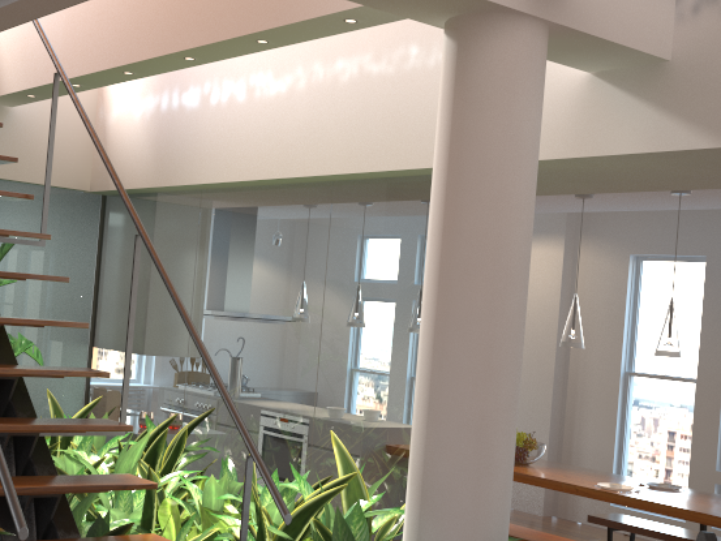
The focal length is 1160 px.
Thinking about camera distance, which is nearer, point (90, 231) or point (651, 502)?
point (651, 502)

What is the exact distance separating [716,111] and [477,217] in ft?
3.07

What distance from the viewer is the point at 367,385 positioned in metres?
5.26

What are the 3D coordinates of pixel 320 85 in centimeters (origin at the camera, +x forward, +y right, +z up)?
(549, -19, 88)

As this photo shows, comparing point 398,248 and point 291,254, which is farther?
point 291,254

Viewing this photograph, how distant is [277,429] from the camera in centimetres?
576

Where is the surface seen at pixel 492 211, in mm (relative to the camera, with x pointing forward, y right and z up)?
(3504, 396, 176)

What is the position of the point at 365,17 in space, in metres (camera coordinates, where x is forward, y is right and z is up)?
(4.22, 0.02, 0.92)

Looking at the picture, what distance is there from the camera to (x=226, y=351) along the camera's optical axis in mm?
6177

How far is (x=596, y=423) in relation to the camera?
997 cm

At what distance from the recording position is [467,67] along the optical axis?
3.55 m

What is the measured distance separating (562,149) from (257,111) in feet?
6.75

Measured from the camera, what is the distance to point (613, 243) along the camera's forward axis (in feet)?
32.9

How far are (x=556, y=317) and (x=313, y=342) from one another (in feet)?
16.6

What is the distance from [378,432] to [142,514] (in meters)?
1.27

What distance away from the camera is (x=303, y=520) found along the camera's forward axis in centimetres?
427

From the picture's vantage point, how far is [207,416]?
6.26m

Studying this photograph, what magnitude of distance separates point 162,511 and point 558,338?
6043 mm

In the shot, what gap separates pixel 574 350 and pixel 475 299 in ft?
22.8

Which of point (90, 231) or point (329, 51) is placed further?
point (90, 231)

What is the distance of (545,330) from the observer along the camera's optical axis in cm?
1034

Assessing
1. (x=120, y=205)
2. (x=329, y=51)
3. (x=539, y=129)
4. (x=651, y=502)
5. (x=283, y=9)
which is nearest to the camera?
(x=539, y=129)

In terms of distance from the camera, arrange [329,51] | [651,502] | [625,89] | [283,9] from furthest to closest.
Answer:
[651,502], [329,51], [283,9], [625,89]
